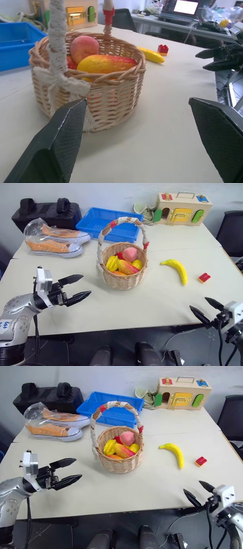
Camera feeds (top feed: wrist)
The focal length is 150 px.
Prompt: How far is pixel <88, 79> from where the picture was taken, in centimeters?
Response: 18.3 cm.

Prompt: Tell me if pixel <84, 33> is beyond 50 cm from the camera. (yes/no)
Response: No.

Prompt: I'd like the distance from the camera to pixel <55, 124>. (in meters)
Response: 0.065 m.

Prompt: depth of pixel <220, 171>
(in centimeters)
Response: 7.1 cm.

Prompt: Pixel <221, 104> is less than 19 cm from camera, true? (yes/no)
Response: Yes.

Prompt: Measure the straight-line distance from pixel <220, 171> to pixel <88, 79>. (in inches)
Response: 6.0 in.

